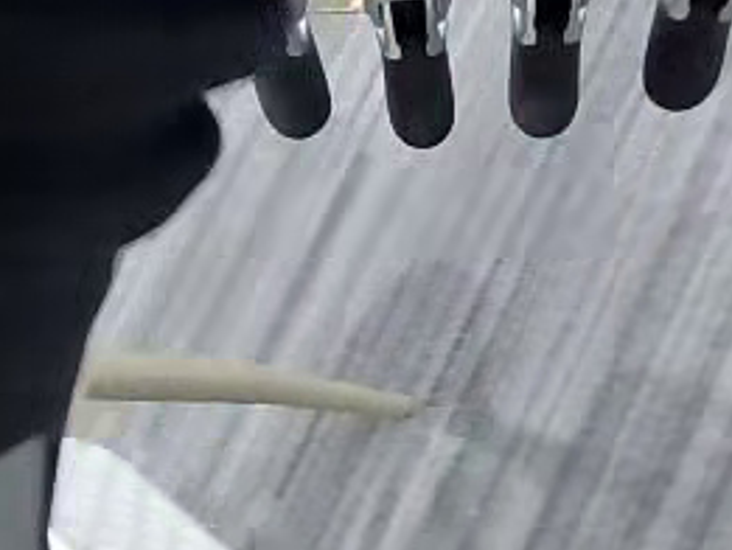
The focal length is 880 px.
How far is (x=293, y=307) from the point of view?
2.896 feet

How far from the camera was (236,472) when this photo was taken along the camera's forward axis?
0.857m

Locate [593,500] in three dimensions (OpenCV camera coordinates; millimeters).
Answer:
(164, 162, 634)

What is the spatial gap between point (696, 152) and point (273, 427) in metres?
0.453

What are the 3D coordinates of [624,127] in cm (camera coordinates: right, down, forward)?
(21.2, -12.1, 71.7)

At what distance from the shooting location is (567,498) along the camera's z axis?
0.646 m

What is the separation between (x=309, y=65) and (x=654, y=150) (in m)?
0.569

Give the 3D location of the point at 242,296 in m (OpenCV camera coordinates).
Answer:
(-0.128, 0.021, 0.930)

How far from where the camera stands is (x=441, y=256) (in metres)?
0.791

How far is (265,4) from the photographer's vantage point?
0.065 meters

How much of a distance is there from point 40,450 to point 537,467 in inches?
24.62

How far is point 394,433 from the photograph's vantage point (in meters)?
0.762

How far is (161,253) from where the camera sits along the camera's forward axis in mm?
1033

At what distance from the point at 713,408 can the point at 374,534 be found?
0.296m

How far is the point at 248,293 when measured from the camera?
929 mm

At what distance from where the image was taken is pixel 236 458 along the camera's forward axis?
2.831ft
